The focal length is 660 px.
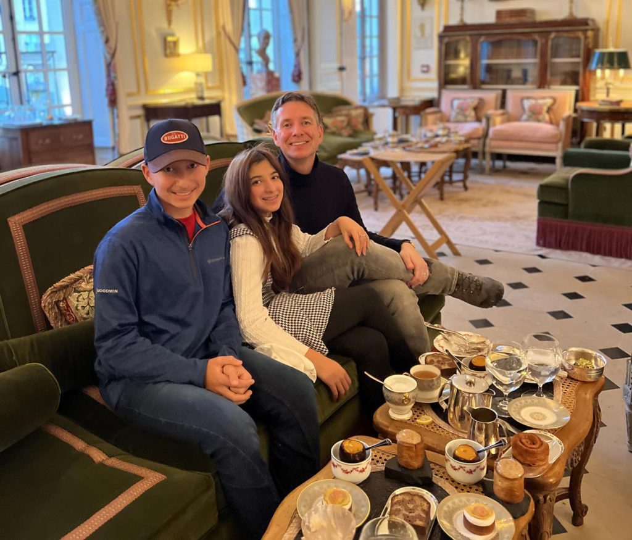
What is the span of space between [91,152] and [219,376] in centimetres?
517

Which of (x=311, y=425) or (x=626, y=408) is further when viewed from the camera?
(x=626, y=408)

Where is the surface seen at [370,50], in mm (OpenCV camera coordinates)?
(830, -3376, 10125)

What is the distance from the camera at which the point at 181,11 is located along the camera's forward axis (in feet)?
25.2

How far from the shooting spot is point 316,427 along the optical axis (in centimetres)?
195

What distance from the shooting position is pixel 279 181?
2.28 metres

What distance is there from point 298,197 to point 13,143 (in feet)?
13.4

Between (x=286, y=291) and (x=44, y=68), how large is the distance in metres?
5.41

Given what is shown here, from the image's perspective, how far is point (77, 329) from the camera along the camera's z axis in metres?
2.03

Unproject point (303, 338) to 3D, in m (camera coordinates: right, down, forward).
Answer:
(-0.04, 0.23, 2.25)

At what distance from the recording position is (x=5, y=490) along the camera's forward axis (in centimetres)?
157

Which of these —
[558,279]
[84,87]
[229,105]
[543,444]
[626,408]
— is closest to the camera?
[543,444]

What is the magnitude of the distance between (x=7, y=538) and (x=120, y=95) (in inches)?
245

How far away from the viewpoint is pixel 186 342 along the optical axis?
1988mm

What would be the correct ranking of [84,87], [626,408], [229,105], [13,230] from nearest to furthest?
[13,230], [626,408], [84,87], [229,105]

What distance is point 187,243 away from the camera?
2.03 metres

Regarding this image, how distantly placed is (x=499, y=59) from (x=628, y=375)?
288 inches

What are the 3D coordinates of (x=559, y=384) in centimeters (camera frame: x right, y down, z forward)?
(77, 36, 208)

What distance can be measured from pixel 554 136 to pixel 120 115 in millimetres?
4978

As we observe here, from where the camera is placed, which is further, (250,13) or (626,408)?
(250,13)

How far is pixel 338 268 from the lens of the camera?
2555 mm

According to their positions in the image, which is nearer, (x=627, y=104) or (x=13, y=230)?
(x=13, y=230)

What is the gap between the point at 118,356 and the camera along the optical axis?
72.3 inches
